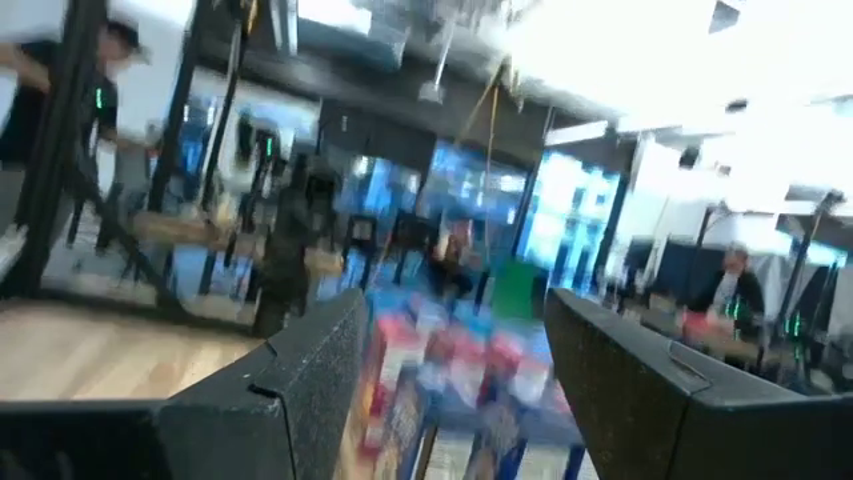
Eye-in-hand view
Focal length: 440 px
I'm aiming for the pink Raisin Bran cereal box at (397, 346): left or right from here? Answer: left
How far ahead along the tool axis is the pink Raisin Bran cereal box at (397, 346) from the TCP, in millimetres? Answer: about 243 millimetres
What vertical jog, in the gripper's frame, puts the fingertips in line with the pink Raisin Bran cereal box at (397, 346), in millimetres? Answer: 179 millimetres down
